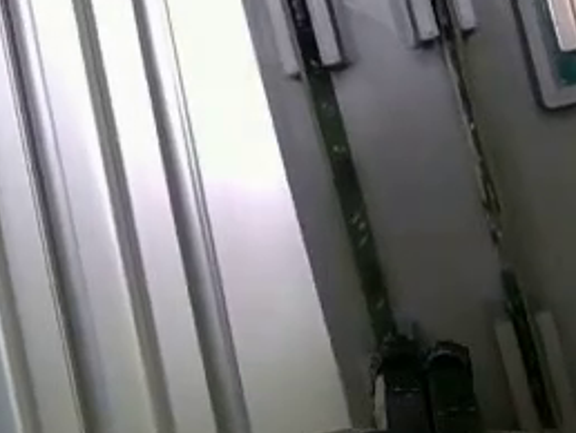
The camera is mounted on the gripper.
The camera is separated from the point at (70,369) by 27.0 centimeters.
The camera is separated from the point at (253,61) by 25.1 centimeters.
The camera is separated from the point at (219,197) by 25.7 centimeters.
The camera is separated from the point at (112,54) by 25.7 centimeters.
